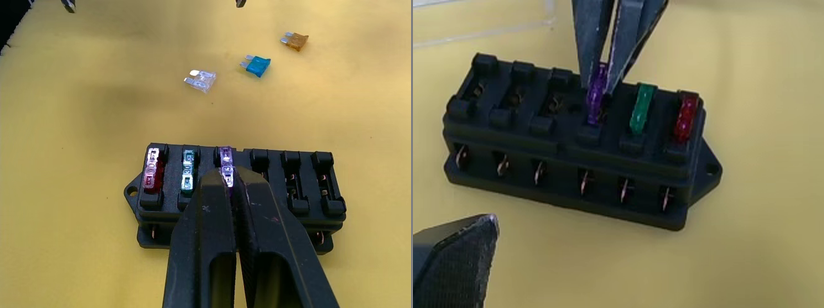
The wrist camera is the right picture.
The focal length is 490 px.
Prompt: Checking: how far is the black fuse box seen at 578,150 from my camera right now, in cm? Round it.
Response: Roughly 17 cm.

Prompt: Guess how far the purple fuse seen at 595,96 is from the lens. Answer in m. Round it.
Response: Roughly 0.17 m.

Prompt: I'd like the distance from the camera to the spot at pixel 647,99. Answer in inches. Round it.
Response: Roughly 7 in.

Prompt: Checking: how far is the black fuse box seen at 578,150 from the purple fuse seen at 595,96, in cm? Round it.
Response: Roughly 2 cm.

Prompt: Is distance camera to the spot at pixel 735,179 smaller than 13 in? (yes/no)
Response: Yes.

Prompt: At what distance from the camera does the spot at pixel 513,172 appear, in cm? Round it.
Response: Roughly 19 cm.

